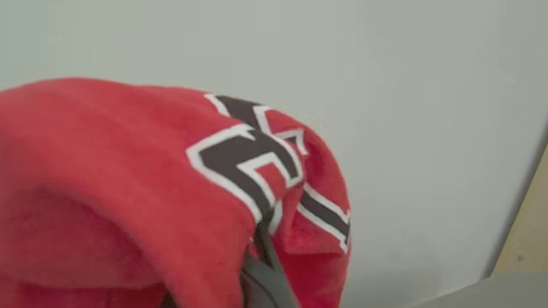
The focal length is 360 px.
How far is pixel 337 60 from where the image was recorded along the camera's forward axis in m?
0.520

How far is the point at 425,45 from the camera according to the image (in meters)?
0.592

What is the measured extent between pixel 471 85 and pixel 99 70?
622 millimetres

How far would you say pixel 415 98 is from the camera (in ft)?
2.046

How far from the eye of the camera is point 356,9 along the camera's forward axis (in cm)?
50.7

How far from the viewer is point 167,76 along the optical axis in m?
0.402

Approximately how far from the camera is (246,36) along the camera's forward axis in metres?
0.439

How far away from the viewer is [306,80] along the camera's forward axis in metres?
0.503

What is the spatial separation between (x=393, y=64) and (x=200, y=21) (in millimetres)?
308

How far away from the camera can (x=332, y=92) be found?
53.3 centimetres

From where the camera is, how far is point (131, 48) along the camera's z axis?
0.384 m

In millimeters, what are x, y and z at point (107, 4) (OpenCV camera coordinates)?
(-171, -154, 367)

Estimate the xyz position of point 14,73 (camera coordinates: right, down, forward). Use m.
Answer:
(-0.261, -0.083, 0.342)

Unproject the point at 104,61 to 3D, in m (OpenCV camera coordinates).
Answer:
(-0.180, -0.099, 0.376)

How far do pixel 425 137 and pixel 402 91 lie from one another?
0.367 ft
